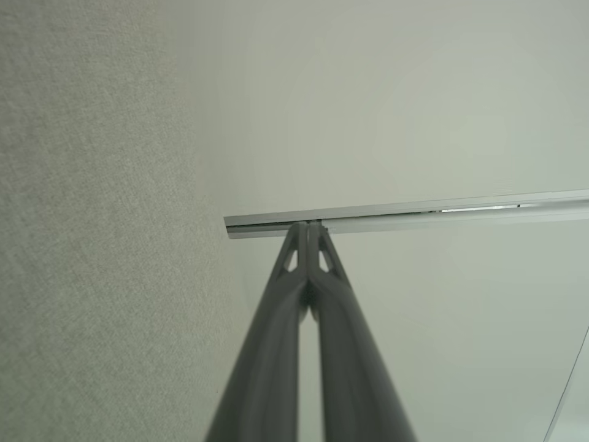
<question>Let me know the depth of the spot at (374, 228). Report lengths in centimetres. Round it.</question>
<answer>76 centimetres or so.</answer>
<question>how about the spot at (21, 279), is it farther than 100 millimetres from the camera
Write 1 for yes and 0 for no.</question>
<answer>1</answer>
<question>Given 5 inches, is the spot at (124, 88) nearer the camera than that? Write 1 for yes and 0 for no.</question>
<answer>0</answer>
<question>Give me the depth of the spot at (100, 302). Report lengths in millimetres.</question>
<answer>198 millimetres or so.</answer>
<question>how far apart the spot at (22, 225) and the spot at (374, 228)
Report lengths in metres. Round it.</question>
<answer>roughly 0.69 metres</answer>
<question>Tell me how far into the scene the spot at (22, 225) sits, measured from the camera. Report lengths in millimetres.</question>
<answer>Around 154 millimetres.</answer>
